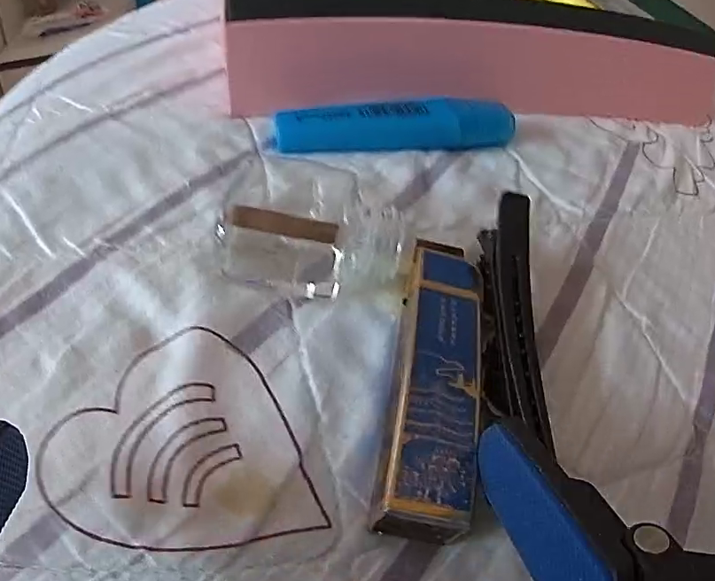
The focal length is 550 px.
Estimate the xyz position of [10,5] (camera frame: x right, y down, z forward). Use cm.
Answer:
(-76.6, -66.1, 93.8)

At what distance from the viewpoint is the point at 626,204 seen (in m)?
0.209

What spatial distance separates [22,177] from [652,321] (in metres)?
0.237

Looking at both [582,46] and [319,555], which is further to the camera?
[582,46]

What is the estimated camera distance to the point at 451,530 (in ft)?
0.350

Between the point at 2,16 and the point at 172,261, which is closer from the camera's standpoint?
the point at 172,261

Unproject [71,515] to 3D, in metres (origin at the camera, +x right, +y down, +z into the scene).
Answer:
(-0.062, 0.053, 0.104)

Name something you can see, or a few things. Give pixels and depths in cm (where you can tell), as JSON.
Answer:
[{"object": "black hair clip", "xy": [514, 305], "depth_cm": 14.3}, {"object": "clear glass bottle", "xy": [306, 251]}, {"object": "blue highlighter", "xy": [392, 125], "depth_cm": 20.9}]

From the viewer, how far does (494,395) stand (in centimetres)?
13.1

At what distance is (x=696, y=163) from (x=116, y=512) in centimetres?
29.5

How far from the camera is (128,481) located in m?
0.112

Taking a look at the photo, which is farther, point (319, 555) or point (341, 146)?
point (341, 146)

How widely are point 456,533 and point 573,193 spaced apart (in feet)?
0.494

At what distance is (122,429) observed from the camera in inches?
4.75

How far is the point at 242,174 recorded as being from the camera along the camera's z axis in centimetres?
19.5

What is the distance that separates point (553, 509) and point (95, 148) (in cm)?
20.3

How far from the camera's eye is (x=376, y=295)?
161mm

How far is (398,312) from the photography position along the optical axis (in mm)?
157
